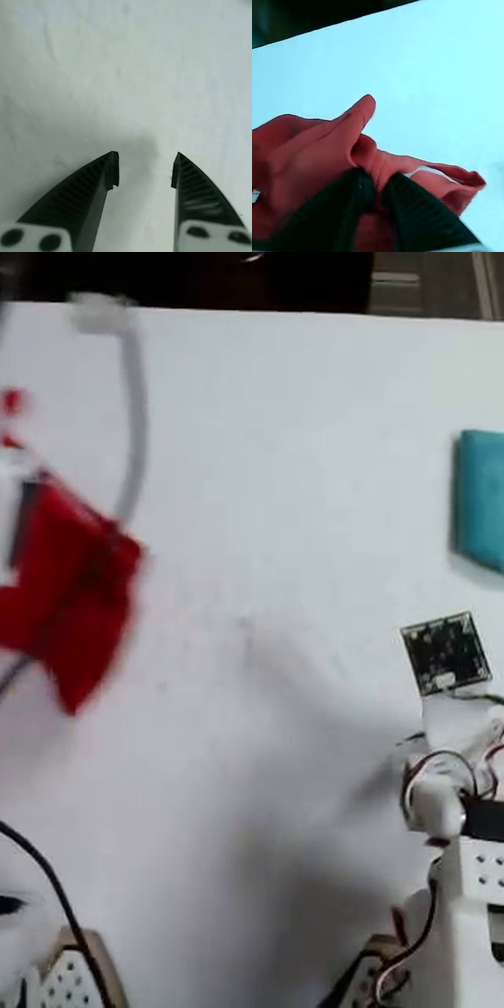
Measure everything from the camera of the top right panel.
What distance separates the spot at pixel (489, 31) from the camera? A rough figure will do.
Approximately 422 mm.
depth check: the spot at pixel (415, 155) vs the spot at pixel (287, 65), which is farther
The spot at pixel (287, 65).
What distance is the spot at pixel (493, 5) from the camera at? A rough figure will do.
Approximately 440 mm.
